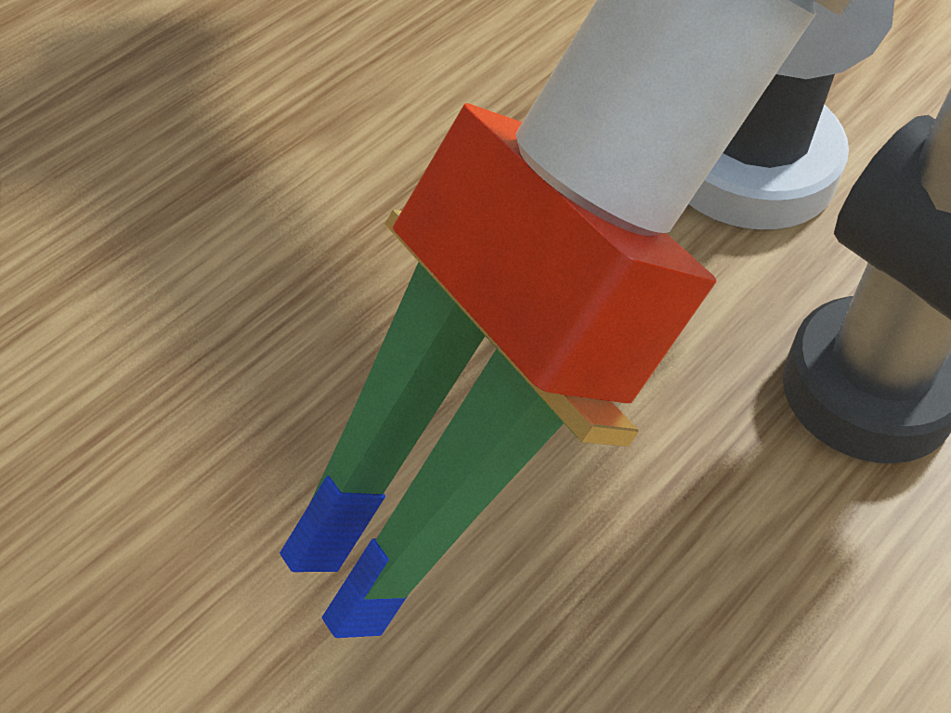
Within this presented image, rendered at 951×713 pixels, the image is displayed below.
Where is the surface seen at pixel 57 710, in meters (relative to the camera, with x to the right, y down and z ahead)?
(-0.202, 0.171, 0.661)

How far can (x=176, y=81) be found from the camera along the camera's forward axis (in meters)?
0.95

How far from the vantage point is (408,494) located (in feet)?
1.27

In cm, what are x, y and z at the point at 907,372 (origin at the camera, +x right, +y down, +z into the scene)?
(23.7, 0.9, 75.0)

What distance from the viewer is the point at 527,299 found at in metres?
0.35

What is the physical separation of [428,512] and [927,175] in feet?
1.29

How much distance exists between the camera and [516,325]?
1.148ft

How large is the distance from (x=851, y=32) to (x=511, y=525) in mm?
338

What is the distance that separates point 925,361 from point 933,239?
0.10 m

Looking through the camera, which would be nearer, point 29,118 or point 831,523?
point 831,523

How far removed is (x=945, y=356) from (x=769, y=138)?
19.1cm

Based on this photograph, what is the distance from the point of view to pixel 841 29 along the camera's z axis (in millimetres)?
774

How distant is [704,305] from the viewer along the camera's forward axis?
2.793ft

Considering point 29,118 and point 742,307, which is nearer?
point 742,307

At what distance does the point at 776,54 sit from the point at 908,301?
40.9 centimetres

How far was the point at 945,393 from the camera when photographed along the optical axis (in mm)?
776

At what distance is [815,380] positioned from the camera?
77.5 centimetres

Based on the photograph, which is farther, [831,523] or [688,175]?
[831,523]

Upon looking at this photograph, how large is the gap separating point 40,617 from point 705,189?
47.8 cm

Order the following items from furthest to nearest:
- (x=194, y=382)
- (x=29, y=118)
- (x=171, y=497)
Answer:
(x=29, y=118)
(x=194, y=382)
(x=171, y=497)

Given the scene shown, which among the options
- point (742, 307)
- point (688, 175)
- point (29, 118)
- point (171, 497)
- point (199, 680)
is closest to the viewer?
point (688, 175)

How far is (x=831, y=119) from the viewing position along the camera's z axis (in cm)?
91.6

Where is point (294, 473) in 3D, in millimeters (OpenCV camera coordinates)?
(-100, 64, 754)
